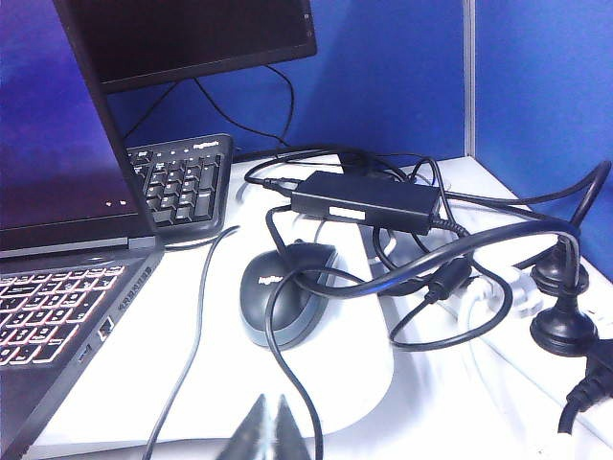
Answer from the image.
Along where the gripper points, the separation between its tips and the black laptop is 256 mm.
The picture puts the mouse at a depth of 260 mm.
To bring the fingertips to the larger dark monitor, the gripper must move 168 mm to the left, 12 mm up and 400 mm forward.
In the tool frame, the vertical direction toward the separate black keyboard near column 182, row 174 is down.
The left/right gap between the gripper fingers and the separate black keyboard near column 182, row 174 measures 137 mm to the left.
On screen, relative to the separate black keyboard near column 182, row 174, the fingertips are lower.
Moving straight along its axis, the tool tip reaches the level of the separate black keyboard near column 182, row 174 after 362 mm.
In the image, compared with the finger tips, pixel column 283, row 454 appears lower.
